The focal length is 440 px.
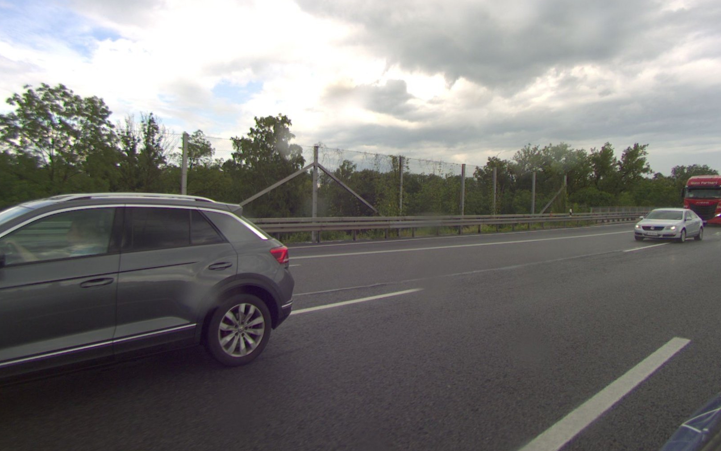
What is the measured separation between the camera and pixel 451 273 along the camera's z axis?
31.1 feet

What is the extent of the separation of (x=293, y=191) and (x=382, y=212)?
33606 millimetres

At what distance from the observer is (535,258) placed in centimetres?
1253

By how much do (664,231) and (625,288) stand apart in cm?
1420

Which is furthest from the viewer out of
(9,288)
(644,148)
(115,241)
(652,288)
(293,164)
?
(644,148)

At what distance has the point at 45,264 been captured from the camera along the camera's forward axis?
314cm

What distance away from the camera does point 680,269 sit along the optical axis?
424 inches

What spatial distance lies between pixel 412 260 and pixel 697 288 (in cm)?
570

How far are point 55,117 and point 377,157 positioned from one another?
33.9 meters

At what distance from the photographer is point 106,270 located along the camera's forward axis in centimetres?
333

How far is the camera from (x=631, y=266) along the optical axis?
436 inches

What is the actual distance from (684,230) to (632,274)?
1218cm

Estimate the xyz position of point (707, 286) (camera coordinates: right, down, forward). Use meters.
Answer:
(6.37, 1.07, 8.51)

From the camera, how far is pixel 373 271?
997 centimetres

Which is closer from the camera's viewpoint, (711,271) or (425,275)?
(425,275)

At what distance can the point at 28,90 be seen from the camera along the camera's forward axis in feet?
123

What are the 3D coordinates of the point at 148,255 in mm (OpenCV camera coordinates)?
(-1718, 237, 3534)

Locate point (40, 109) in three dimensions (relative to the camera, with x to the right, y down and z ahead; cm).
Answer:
(-2777, -969, 3688)

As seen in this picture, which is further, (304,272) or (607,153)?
(607,153)

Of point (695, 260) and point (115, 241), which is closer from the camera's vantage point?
point (115, 241)

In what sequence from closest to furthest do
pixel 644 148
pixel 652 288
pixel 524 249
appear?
pixel 652 288 < pixel 524 249 < pixel 644 148

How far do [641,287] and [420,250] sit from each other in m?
6.65

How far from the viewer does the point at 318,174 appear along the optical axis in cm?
2051
